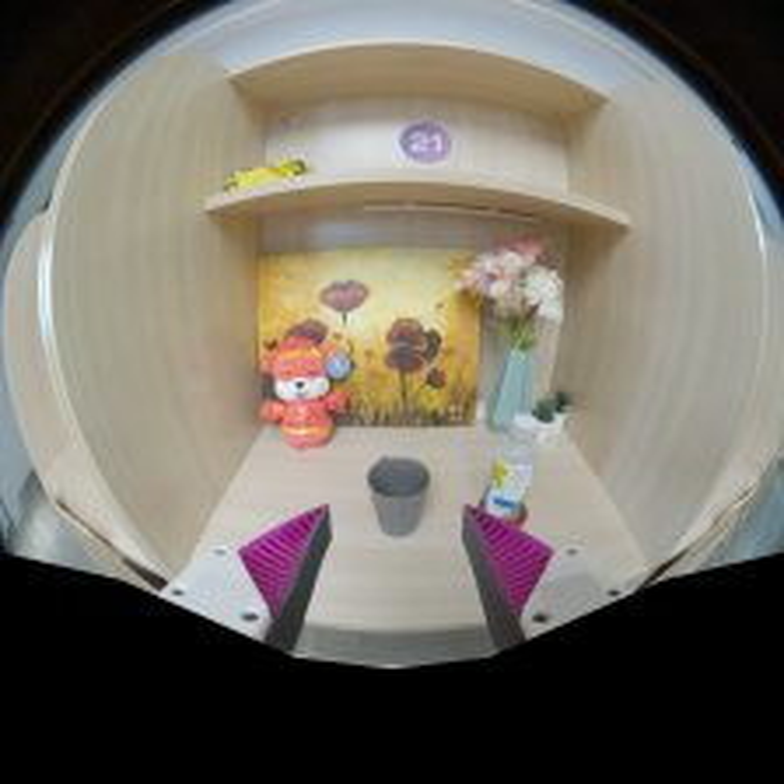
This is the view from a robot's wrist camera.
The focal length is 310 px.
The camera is 395 millimeters above the table.
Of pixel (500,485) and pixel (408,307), pixel (500,485) is lower.
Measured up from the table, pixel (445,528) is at 0 millimeters.
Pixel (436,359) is 161 millimeters above the table.
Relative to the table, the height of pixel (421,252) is 389 millimeters.
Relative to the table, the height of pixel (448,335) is 214 millimeters.
